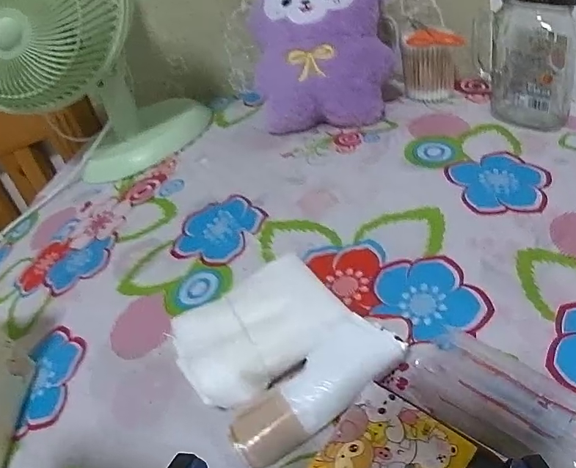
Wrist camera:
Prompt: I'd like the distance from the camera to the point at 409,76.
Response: approximately 45.0 cm

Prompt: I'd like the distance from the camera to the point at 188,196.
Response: approximately 40.2 cm

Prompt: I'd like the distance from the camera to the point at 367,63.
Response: approximately 40.8 cm

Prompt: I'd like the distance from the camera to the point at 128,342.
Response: approximately 28.0 cm

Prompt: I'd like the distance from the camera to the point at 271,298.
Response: approximately 24.3 cm

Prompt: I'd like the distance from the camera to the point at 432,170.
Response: approximately 34.9 cm

